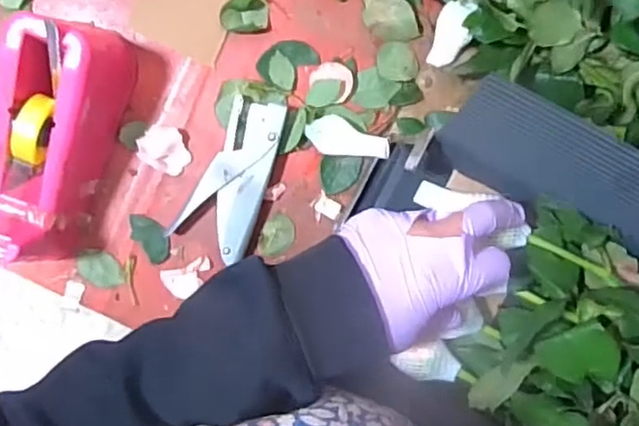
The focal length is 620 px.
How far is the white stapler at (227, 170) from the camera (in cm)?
55.7
